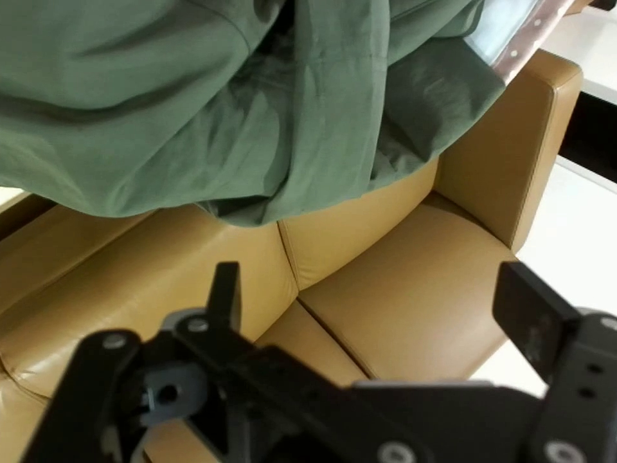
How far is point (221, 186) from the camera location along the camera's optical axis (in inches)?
10.37

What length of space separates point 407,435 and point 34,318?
3.062 ft

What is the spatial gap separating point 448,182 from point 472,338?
471 millimetres

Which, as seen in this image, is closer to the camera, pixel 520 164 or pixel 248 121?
pixel 248 121

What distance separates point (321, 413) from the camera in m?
0.079

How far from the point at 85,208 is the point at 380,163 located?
205 mm

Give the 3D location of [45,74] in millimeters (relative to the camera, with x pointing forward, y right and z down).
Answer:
(199, -114, -68)

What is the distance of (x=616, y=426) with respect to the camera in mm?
78

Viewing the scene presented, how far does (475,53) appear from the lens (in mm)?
370

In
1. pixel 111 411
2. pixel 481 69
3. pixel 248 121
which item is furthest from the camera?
pixel 481 69

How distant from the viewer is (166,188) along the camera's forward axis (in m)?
0.250

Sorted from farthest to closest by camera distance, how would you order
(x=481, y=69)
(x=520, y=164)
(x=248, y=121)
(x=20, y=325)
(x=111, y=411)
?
(x=520, y=164) → (x=20, y=325) → (x=481, y=69) → (x=248, y=121) → (x=111, y=411)

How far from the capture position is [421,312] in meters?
1.336

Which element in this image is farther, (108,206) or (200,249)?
(200,249)

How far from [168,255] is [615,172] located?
160.7cm

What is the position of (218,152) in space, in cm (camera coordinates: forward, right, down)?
(24.8, -4.8, -4.2)

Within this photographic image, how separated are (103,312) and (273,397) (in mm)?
871

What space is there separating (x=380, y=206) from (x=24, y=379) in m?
0.934

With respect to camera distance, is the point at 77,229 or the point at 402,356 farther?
the point at 402,356

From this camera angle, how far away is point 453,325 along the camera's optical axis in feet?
4.396

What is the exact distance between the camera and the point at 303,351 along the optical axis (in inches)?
50.30

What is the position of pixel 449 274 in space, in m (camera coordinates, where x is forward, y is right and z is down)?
(1.390, 0.406, 0.124)

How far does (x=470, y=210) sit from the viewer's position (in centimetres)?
149.5
